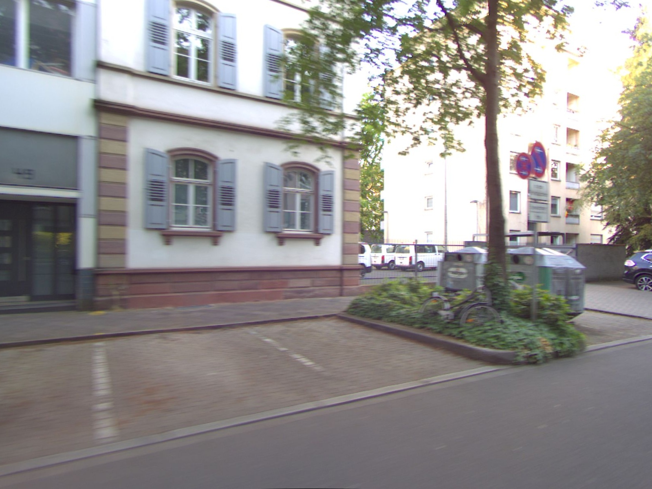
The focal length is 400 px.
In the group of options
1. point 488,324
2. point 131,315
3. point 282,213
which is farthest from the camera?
point 282,213

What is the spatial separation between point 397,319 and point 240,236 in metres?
4.83

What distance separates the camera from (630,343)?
7006mm

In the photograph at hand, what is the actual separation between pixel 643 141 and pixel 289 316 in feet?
46.4

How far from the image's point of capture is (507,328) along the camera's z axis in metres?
6.21

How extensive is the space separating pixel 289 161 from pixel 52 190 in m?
5.72

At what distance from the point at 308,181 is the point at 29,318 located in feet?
24.3

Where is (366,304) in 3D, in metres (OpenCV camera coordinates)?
(0.88, 1.27, 8.87)

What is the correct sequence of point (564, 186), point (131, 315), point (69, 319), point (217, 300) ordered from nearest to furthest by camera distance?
point (69, 319) → point (131, 315) → point (217, 300) → point (564, 186)

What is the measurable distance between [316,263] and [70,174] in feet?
21.2

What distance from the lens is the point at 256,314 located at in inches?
339

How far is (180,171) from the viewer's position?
34.4ft

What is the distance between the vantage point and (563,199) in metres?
34.5

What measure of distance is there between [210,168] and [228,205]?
100 centimetres

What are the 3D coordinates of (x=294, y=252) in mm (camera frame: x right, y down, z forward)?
(-924, 207, 11379)

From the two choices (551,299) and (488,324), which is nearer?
(488,324)

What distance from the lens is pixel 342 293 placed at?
39.8ft

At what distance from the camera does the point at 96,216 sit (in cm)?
871

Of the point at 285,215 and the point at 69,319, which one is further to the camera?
the point at 285,215

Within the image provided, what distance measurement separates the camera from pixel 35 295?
906 cm

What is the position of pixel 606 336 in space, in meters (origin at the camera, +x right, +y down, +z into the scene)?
(5.20, 1.64, 7.60)

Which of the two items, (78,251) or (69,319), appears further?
(78,251)

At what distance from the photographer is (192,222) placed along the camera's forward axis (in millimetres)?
10581
